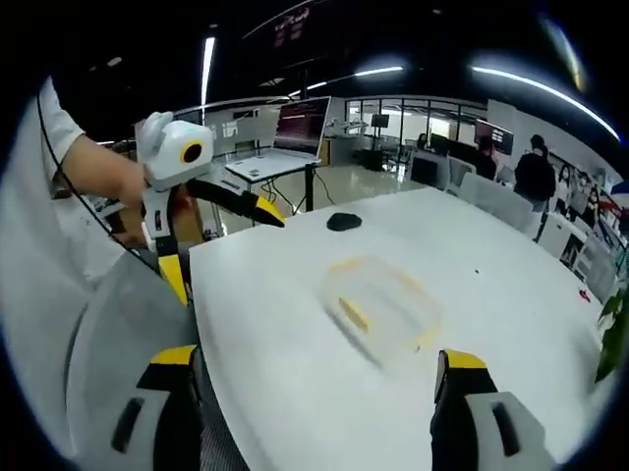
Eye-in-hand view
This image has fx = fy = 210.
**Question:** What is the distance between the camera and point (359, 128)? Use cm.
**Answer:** 474.9 centimeters

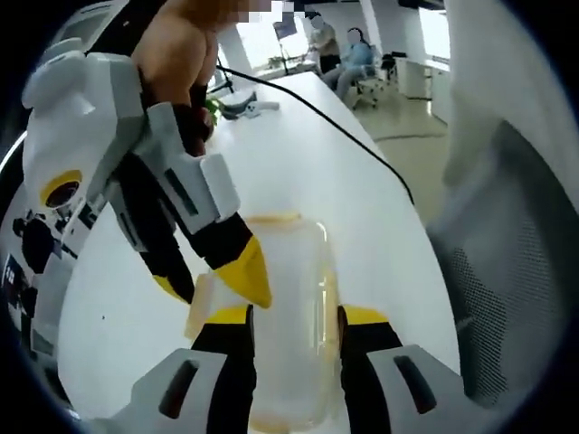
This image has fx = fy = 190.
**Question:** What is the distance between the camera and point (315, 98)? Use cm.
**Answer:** 65.0 centimeters

